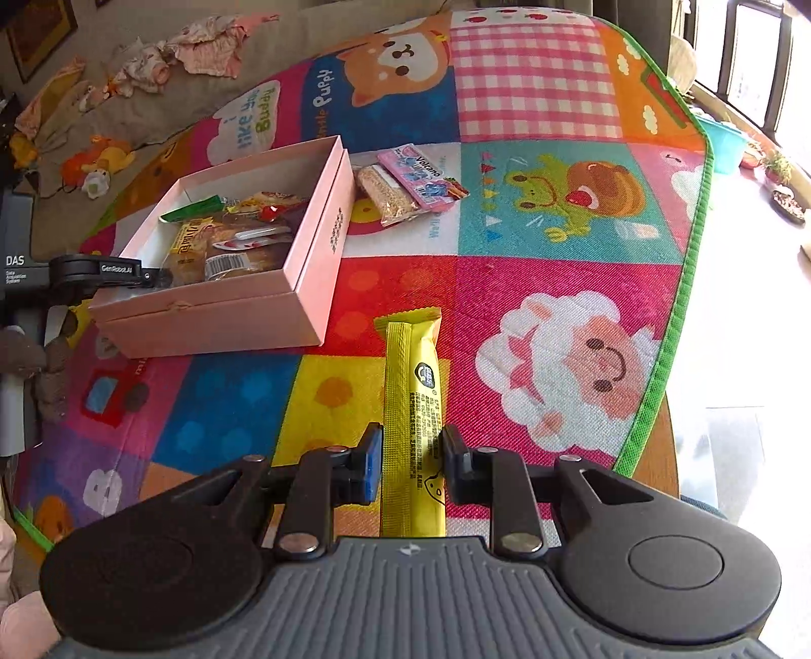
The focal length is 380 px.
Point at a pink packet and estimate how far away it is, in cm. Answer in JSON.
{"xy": [420, 175], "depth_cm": 33.5}
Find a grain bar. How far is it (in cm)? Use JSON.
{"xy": [383, 195], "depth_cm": 32.0}
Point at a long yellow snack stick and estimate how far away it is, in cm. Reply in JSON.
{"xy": [413, 385], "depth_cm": 13.1}
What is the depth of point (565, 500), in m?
0.076
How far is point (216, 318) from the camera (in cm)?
23.2
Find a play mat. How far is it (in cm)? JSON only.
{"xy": [557, 243], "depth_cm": 28.6}
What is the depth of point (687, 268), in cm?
25.0
